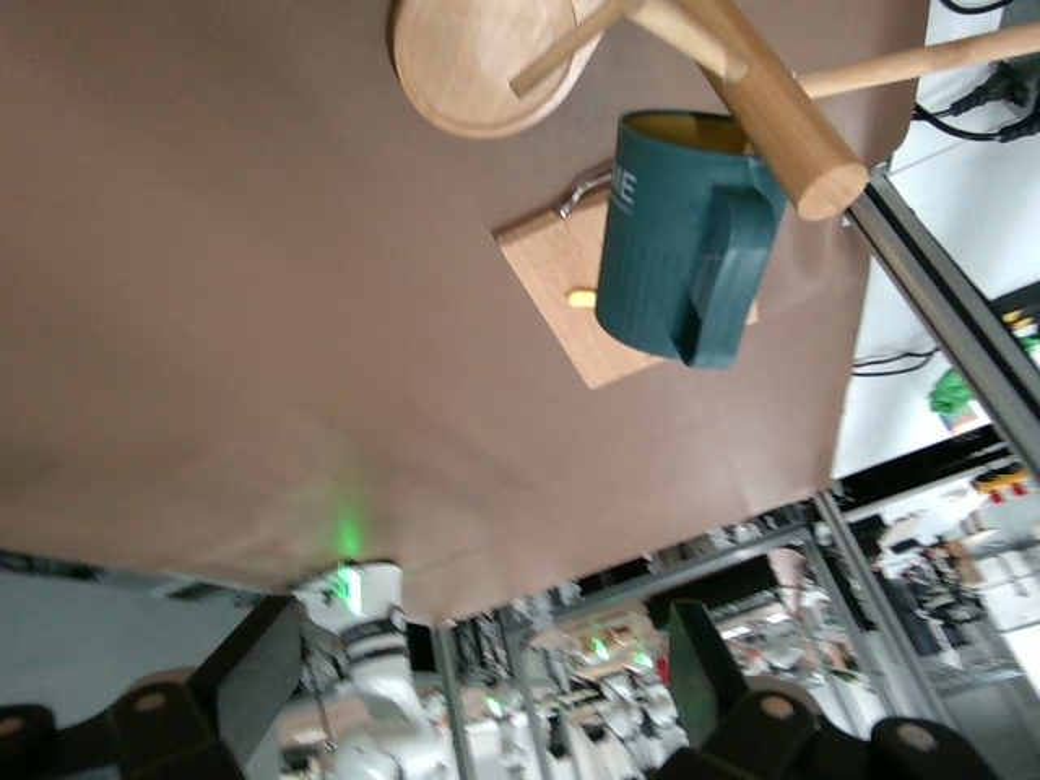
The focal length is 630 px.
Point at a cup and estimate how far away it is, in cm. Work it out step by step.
Location: (694, 210)
Edge pixels: (676, 358), (709, 114)
Span in pixels = √((709 - 676)² + (358 - 114)²) = 246 px
Physical span ≈ 10.5 cm
Distance from the camera = focal length · physical span / span in pixels = 630 · 10.5 / 246 = 26.9 cm
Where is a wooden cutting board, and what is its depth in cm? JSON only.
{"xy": [554, 252], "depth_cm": 61.2}
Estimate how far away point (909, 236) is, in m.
0.621
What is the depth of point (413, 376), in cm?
75.5
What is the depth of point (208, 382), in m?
0.665
